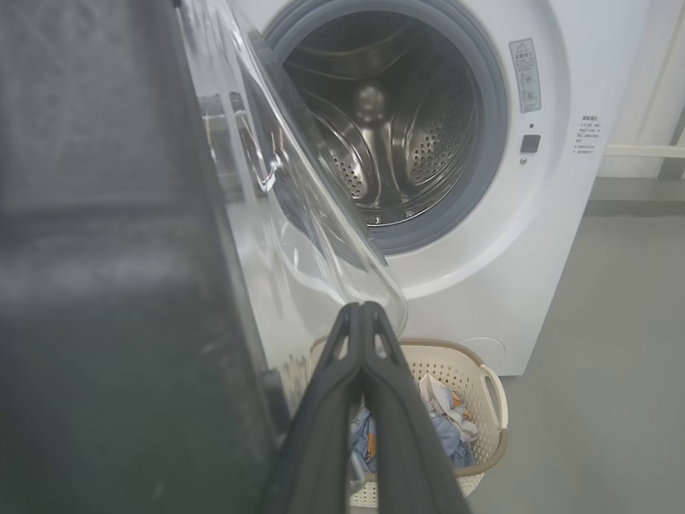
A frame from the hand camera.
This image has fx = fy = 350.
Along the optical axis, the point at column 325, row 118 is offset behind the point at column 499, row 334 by 8.8cm.
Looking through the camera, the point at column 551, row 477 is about 51.1cm away.
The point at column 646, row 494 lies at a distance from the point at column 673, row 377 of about 28.1cm.
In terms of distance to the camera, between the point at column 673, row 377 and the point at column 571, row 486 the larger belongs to the point at column 673, row 377.
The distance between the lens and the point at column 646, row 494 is 47.5cm.
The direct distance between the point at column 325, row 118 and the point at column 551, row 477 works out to 71.3cm.
